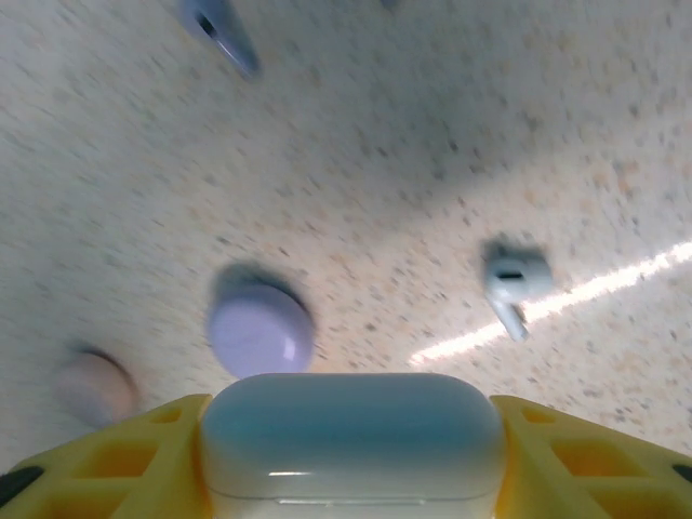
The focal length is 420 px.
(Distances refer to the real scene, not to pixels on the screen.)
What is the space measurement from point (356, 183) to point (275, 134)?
0.04 metres

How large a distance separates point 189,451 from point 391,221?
10.6cm

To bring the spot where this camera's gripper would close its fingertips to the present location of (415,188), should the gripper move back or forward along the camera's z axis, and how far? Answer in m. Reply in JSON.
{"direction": "forward", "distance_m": 0.055}

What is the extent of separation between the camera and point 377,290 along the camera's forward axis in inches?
6.71

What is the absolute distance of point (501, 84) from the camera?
12.6 cm

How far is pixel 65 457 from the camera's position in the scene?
0.218ft

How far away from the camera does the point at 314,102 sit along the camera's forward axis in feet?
0.48

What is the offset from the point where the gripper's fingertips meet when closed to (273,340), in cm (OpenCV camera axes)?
(-3.2, -0.3, 8.1)

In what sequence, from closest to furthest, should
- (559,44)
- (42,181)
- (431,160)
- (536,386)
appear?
(559,44), (431,160), (536,386), (42,181)

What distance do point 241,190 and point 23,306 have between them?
0.19 m

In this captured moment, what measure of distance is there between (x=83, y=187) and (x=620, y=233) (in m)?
0.22

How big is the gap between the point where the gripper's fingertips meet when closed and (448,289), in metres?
0.08

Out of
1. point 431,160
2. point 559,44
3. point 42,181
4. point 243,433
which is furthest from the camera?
point 42,181

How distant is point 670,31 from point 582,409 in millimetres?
129

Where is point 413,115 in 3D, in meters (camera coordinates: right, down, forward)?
(0.022, -0.049, 0.138)

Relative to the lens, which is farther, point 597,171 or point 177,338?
point 177,338

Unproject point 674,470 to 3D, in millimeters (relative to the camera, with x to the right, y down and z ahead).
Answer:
(47, 30, 61)

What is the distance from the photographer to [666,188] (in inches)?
4.86

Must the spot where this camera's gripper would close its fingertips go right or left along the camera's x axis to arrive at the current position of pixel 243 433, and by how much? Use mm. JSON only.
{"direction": "left", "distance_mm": 19}

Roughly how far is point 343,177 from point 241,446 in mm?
106

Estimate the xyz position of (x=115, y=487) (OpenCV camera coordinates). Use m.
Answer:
(-0.033, 0.031, 0.059)

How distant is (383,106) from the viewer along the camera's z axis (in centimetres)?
14.0

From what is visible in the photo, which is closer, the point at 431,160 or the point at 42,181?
the point at 431,160

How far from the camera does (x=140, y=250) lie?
0.20m

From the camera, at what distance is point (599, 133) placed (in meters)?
0.12

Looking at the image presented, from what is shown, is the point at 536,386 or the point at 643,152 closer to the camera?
the point at 643,152

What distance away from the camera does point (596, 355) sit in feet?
0.50
